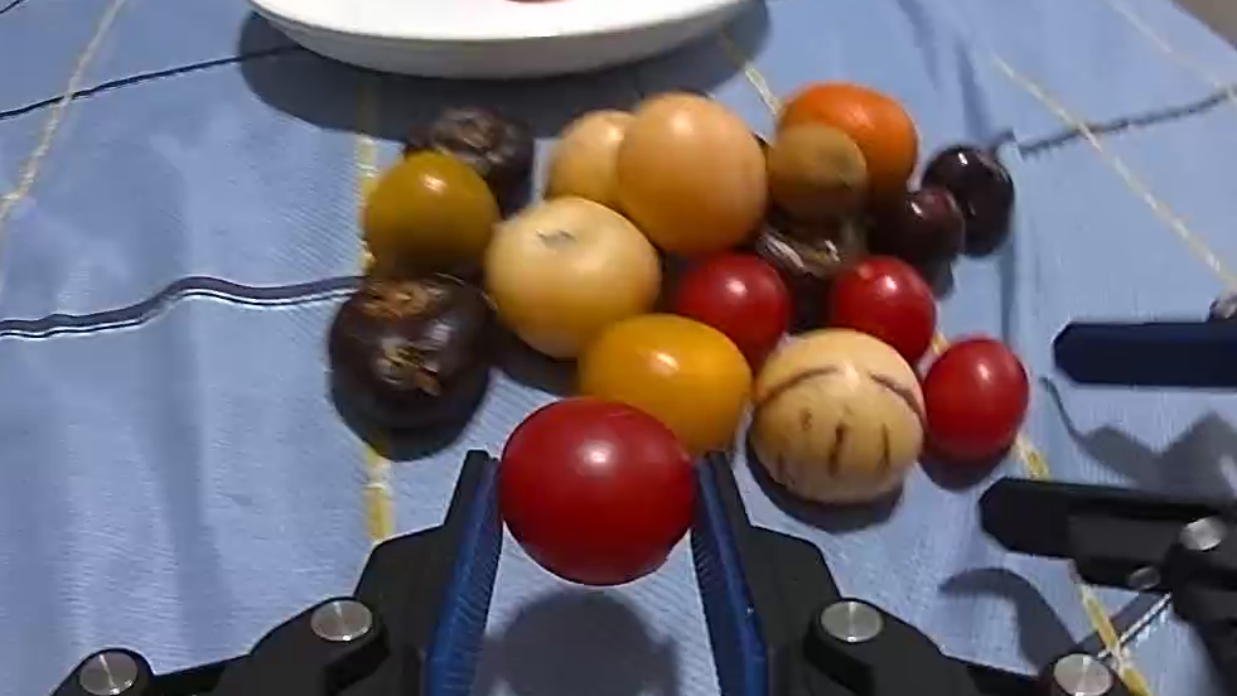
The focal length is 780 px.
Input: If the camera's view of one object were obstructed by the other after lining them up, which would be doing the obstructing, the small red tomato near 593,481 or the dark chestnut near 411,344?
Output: the small red tomato
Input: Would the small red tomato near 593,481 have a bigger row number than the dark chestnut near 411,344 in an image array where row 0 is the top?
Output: yes
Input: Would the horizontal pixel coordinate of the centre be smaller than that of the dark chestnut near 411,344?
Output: no
